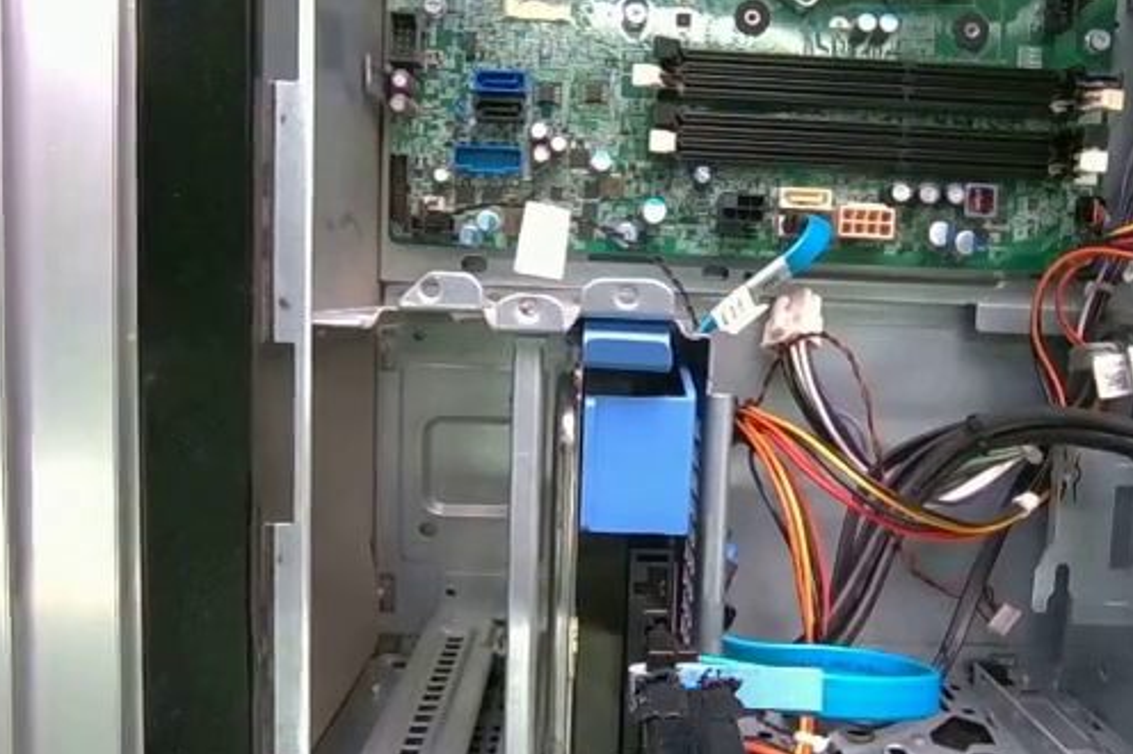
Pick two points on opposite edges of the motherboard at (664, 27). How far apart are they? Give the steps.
Actual span: about 25.0 cm
Opposite edges: (387, 17), (1115, 45)
Span in the image = sqrt((1115 - 387)^2 + (45 - 17)^2) = 729 px
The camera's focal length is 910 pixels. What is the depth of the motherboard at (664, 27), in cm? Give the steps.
Depth = focal length * actual span / span in the image = 910 * 25.0 / 729 = 31.2 cm
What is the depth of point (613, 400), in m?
0.17
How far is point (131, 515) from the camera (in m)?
0.15
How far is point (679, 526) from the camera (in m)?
0.18
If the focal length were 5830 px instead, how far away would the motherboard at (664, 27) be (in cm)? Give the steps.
Depth = focal length * actual span / span in the image = 5830 * 25.0 / 729 = 199.9 cm
